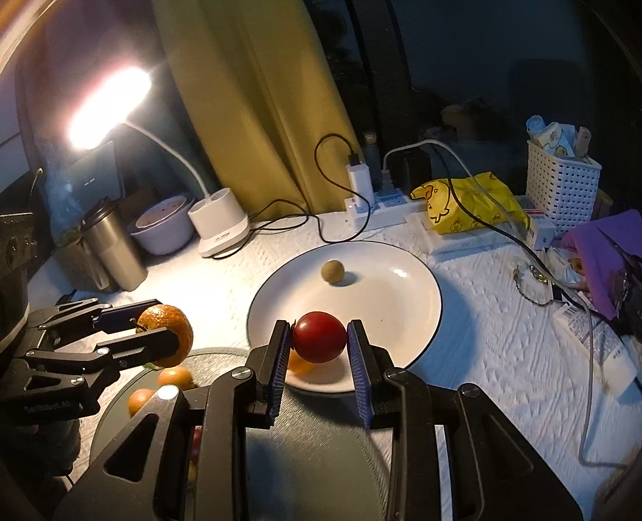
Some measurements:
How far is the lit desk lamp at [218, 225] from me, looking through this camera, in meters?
0.41 meters
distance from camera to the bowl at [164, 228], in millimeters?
378 millimeters
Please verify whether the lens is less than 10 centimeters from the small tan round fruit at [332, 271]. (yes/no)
No
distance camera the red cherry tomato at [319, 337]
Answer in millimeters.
113 millimeters
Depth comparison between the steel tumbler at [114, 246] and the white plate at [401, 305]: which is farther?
The steel tumbler
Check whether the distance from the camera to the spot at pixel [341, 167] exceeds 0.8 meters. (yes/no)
No
